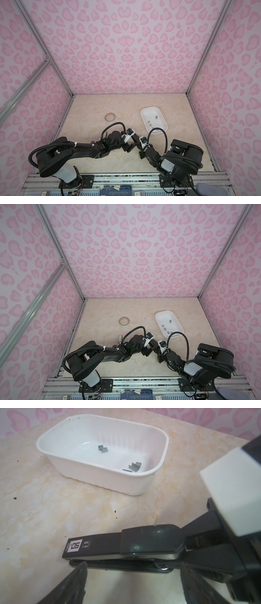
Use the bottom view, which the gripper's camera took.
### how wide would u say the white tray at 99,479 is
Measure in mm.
roughly 162 millimetres

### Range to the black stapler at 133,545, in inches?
roughly 4 inches

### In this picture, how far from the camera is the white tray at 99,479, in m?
roughly 0.21 metres

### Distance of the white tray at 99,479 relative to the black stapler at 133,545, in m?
roughly 0.15 metres

